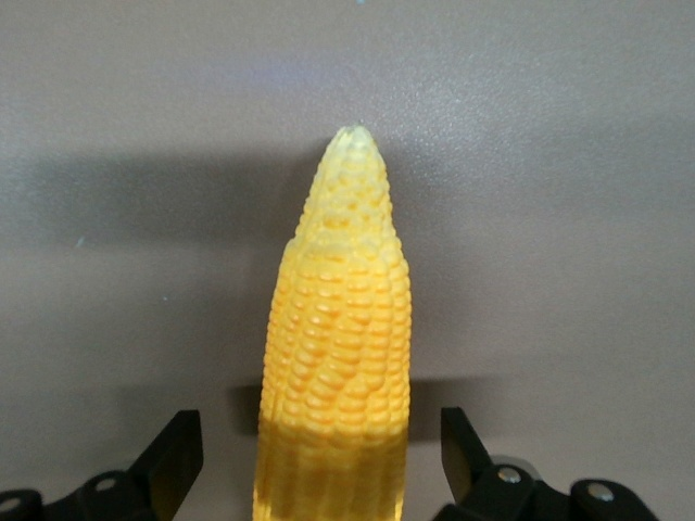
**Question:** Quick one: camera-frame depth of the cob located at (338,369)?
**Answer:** Roughly 4.4in.

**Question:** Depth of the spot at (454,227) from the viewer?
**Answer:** Roughly 5.5in.

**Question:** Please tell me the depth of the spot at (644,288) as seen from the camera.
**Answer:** Roughly 5.8in.

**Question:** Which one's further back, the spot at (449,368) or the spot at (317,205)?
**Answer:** The spot at (449,368).

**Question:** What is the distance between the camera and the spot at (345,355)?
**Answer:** Roughly 4.4in.

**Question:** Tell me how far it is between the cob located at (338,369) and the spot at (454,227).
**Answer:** Roughly 2.5in.

